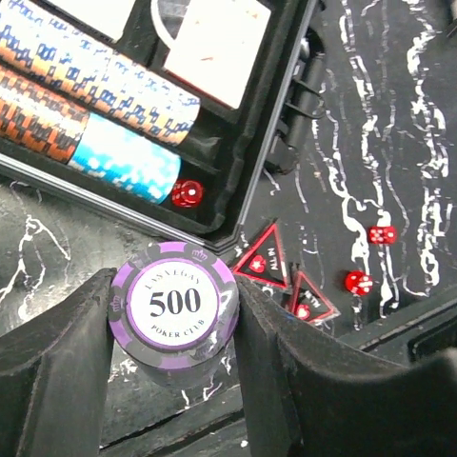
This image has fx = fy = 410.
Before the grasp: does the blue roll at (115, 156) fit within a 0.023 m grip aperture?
No
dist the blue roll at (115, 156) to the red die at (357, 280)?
Approximately 0.271 m
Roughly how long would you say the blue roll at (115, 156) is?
Approximately 0.066 m
